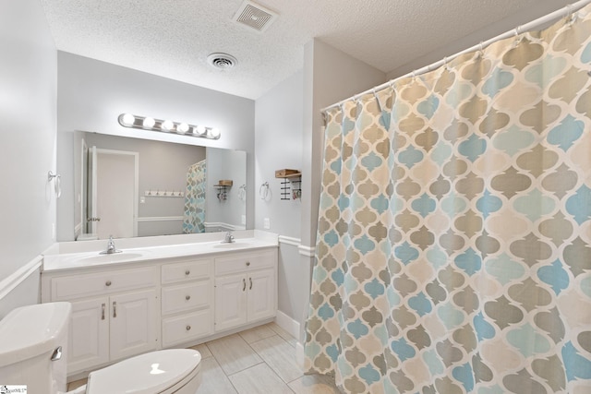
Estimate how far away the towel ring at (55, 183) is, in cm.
198.8
